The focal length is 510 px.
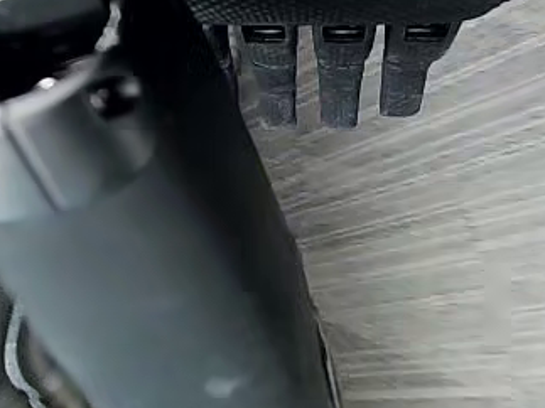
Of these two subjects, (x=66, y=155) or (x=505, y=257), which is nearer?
(x=66, y=155)

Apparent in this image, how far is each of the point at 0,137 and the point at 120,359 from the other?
0.089 feet

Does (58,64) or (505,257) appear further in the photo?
(505,257)

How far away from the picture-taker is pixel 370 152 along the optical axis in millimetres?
734

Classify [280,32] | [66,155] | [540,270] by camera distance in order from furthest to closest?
[540,270] → [280,32] → [66,155]

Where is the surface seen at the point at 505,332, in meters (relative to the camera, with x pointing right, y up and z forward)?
(0.284, -0.157, 0.622)

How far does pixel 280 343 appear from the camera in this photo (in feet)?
0.211

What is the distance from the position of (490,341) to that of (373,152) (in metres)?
0.292

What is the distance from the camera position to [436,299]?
67.7cm

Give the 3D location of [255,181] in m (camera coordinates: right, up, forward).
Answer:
(-0.002, 0.003, 0.062)

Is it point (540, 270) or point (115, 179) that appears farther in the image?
point (540, 270)

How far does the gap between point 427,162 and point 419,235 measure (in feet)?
0.328

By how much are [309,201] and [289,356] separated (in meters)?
0.747

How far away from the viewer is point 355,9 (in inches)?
3.23

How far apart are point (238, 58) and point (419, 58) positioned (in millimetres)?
58

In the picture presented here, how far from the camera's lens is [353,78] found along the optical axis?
151mm

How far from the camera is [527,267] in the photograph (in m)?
0.602

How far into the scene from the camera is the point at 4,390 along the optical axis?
0.605 m

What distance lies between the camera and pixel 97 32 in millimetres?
52

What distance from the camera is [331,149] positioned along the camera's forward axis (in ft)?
2.561

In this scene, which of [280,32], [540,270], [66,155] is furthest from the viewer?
[540,270]

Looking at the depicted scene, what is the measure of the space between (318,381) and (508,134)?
61.2cm

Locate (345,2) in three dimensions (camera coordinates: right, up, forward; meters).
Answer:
(0.011, 0.032, 0.077)
